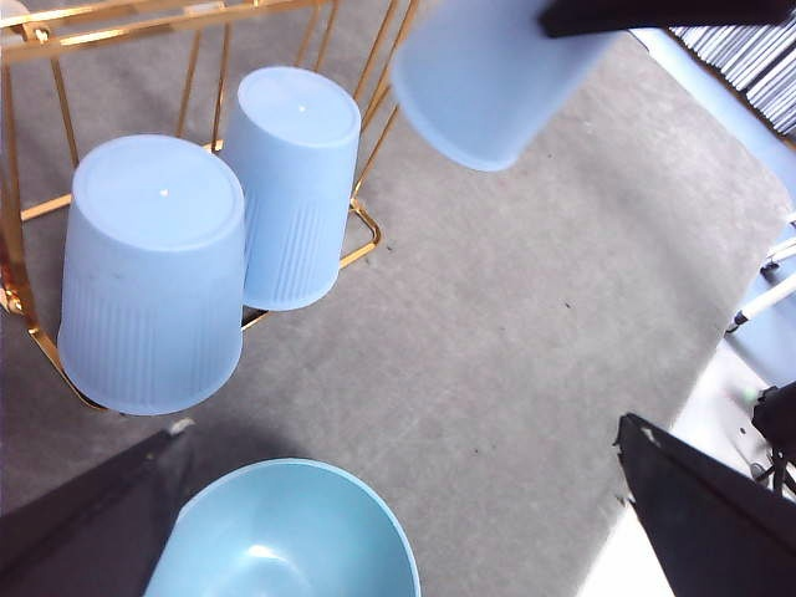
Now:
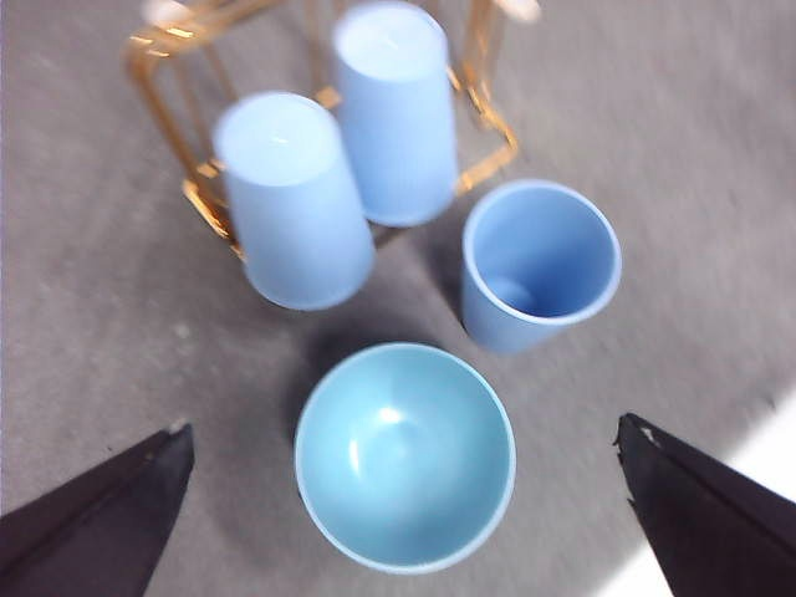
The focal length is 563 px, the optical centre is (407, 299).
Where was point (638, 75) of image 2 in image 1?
[482, 185]
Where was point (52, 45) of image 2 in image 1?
out of view
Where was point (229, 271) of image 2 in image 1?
[19, 361]
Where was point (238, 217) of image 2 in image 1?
[78, 288]
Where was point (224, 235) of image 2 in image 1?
[16, 311]
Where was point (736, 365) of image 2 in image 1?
[589, 463]
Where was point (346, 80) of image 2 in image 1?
[244, 137]
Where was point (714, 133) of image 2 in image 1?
[547, 245]
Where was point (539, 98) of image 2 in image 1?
[398, 193]
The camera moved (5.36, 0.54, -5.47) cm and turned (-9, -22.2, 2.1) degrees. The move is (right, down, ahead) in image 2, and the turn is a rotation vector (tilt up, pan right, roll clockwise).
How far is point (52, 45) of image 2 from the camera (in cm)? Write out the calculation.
Match in image 1: out of view, so can't triangulate
Depth: about 47.2 cm
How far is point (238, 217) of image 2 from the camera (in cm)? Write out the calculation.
Match in image 1: (78, 288)
Lens distortion: small
Corrected for the turn = (78, 288) rotated by (9, 22.2, -2.1) degrees = (323, 212)
Shift in x = 323 - 238 = 85 px
Pixels from centre = 323 - 407 = -84 px
Depth = (focal length * move right - pixels from centre * move ahead) / shift = (563 * 5.36 - (-84) * (-5.47)) / 85 = (3017.68 - 459.48) / 85 = 2558.2 / 85 = 30.1 cm
